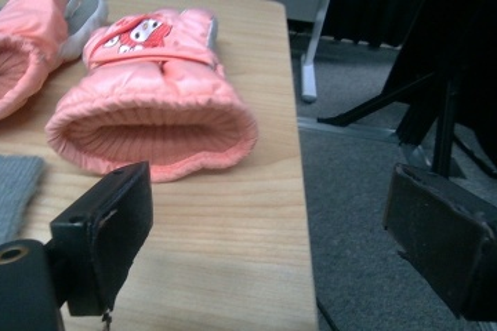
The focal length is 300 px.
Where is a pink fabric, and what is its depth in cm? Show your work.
Location: (153, 109)
Endpoints: (48, 123), (225, 80)
Apparent size = sqrt((225 - 48)^2 + (123 - 80)^2) = 182 px
Real size ≈ 8.1 cm
Depth = focal length * real size / apparent size = 300 * 8.1 / 182 = 13.4 cm
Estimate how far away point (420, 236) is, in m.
0.078
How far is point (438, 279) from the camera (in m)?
0.072
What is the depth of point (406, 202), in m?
0.083
